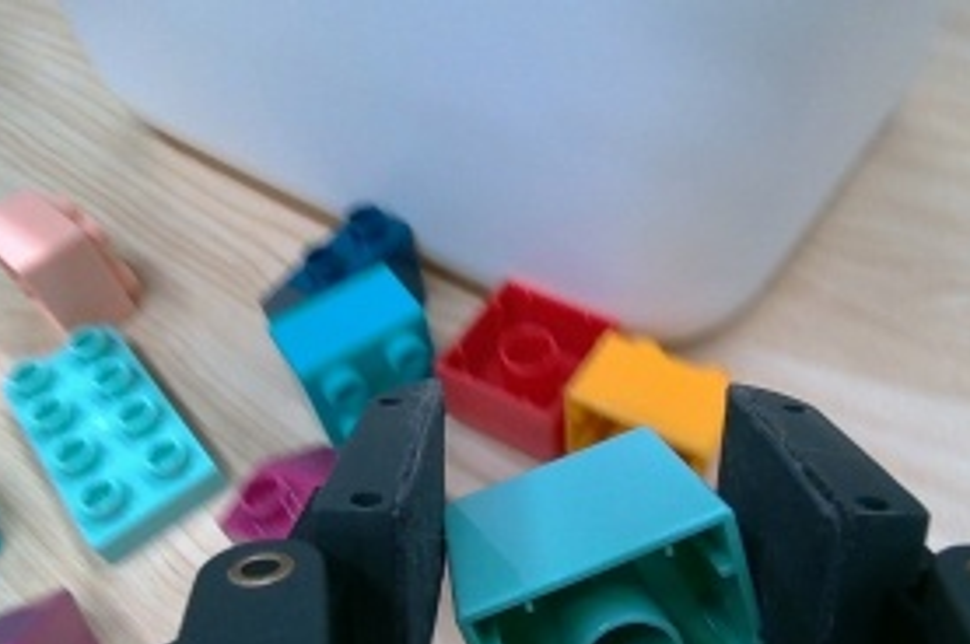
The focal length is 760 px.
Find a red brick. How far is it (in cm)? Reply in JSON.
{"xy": [523, 358], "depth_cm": 17.9}
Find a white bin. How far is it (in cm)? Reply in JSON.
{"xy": [516, 120], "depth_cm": 14.7}
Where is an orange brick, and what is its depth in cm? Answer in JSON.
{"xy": [639, 397], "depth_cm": 15.3}
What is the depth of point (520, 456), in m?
0.18
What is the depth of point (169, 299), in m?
0.23
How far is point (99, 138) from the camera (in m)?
0.28
